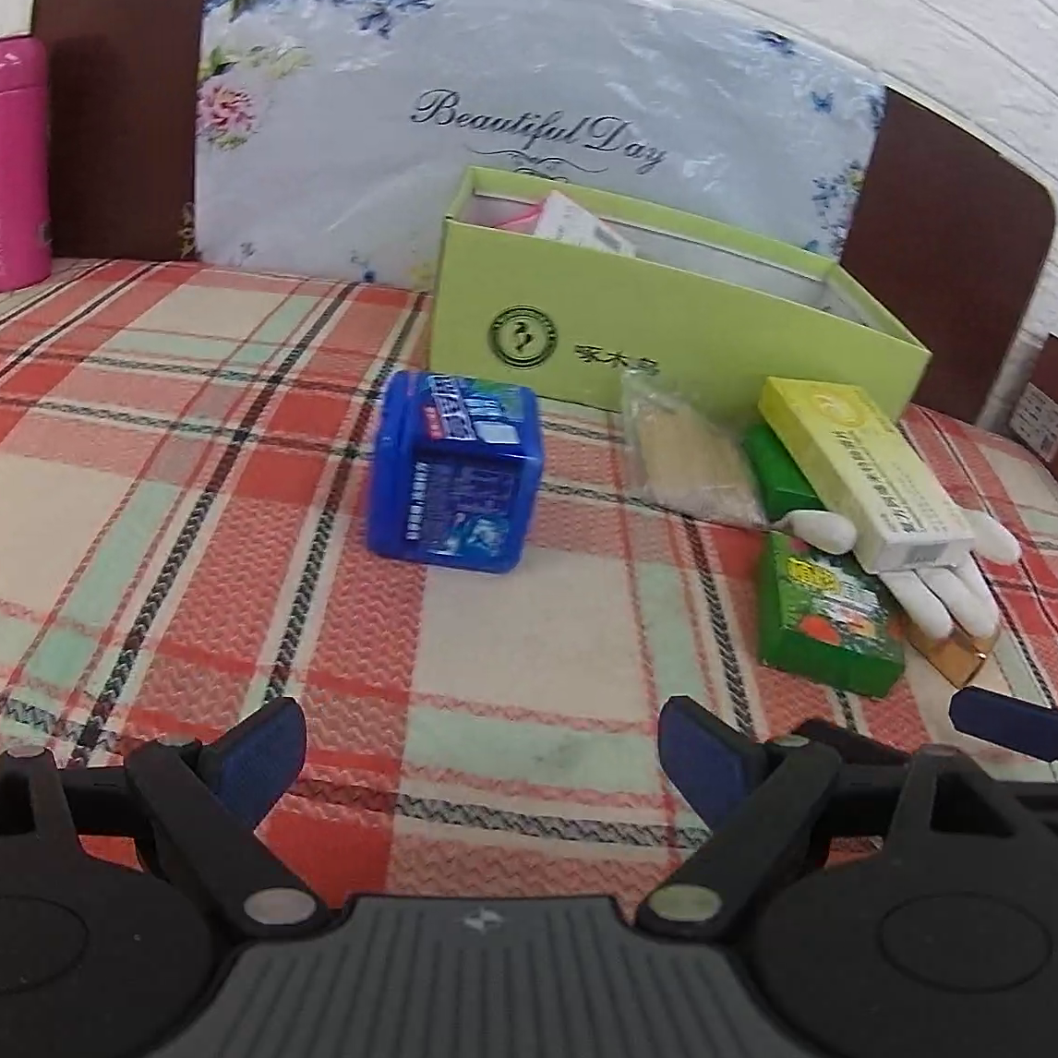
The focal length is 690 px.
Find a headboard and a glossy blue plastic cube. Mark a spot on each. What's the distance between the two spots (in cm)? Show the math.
Headboard: pixel (122, 100), depth ≈ 37.9 cm
Glossy blue plastic cube: pixel (456, 471), depth ≈ 22.4 cm
Offset across the image ≈ 39.6 cm
Depth offset = 37.9 - 22.4 = 15.5 cm
Straight-line distance = √(offset across the image² + depth offset²) = √(39.6² + 15.5²) = 42.5 cm
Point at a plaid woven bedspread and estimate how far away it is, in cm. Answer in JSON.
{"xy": [140, 506], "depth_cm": 24.7}
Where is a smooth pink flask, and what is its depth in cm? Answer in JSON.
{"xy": [8, 164], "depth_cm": 34.5}
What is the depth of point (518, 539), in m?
0.244
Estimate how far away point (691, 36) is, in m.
0.351
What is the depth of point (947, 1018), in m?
0.037
